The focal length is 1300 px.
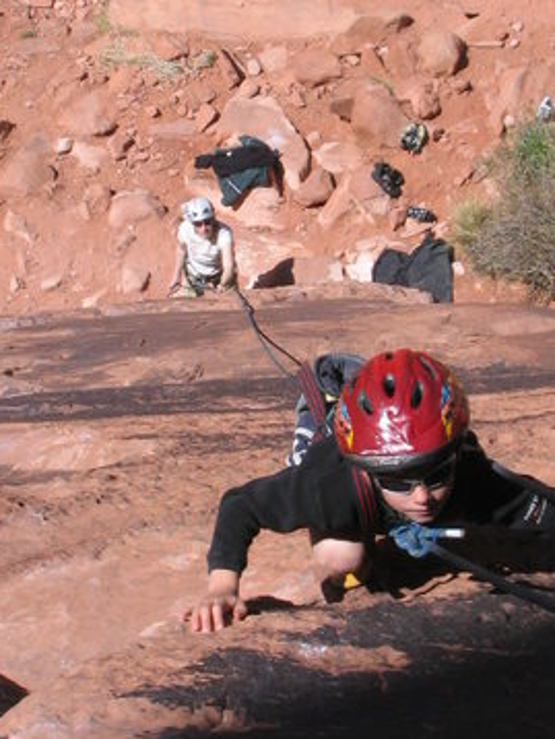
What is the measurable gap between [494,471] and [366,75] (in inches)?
425

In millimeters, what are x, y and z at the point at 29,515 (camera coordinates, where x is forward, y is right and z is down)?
(4355, -821, 481)

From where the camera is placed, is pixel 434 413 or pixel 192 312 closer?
pixel 434 413

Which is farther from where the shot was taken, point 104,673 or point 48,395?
point 48,395

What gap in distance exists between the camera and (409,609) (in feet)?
9.61

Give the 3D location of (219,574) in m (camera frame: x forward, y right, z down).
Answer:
(3.01, -0.13, 0.47)

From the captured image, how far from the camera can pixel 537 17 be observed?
43.3 feet

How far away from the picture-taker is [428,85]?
13066 millimetres

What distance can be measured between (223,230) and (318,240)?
125 inches

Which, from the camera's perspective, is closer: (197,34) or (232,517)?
(232,517)

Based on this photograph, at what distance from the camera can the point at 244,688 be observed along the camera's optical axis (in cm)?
258

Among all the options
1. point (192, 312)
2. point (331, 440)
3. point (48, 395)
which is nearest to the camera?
point (331, 440)

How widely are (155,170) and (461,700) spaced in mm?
11138

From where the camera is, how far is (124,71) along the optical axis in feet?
45.8

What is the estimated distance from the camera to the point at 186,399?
20.0 ft

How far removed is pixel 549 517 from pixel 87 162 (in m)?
11.1

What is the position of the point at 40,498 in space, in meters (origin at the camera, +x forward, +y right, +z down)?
(4.52, -0.82, 0.44)

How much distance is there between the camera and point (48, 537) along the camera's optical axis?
13.8 feet

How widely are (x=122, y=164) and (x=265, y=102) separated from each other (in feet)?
5.25

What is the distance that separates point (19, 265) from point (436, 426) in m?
10.5

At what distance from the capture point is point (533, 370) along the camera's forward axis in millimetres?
6085

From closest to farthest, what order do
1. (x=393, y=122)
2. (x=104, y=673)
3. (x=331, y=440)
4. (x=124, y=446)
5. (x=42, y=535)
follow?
(x=104, y=673) → (x=331, y=440) → (x=42, y=535) → (x=124, y=446) → (x=393, y=122)

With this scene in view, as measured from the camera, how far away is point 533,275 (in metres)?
10.2
